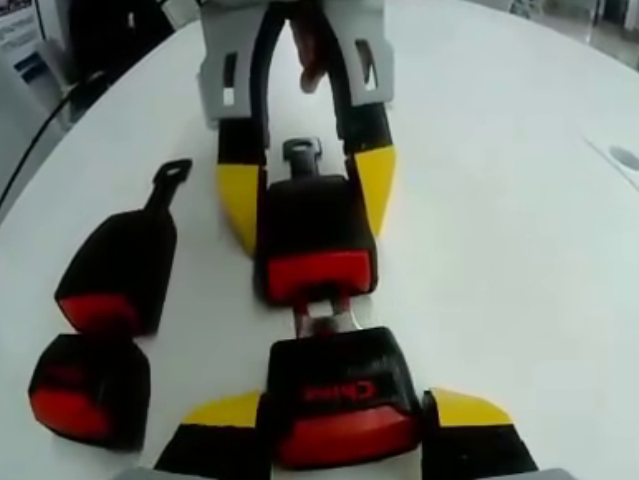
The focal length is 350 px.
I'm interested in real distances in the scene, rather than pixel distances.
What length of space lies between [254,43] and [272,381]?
0.477ft

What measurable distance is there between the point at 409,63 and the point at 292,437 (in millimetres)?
462

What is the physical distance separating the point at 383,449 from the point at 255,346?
0.235ft

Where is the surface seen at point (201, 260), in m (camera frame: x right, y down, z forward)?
(-0.065, 0.011, 0.184)

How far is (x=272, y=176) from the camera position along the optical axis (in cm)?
23.7

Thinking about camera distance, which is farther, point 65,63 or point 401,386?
point 65,63

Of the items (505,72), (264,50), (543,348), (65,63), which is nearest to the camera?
(543,348)

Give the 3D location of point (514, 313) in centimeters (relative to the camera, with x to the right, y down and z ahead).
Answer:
(9.1, 3.5, 14.4)

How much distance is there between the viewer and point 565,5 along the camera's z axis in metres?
3.205

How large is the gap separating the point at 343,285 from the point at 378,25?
0.127 metres

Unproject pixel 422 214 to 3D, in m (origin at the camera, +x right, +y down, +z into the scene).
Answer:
(0.060, -0.015, 0.198)

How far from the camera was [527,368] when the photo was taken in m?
0.124

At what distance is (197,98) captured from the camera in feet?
1.236

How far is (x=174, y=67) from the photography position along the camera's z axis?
1.717 ft

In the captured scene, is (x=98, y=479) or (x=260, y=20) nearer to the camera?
(x=98, y=479)

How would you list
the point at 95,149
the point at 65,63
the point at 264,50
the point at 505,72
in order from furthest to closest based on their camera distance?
the point at 65,63
the point at 505,72
the point at 95,149
the point at 264,50

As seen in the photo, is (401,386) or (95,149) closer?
(401,386)

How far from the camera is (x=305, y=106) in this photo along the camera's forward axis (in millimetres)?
322

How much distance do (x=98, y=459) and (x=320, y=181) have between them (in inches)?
6.83

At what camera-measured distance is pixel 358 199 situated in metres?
0.168

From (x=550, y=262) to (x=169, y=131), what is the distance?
33.8 cm

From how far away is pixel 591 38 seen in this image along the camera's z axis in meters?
3.000

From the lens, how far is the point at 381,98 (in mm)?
160
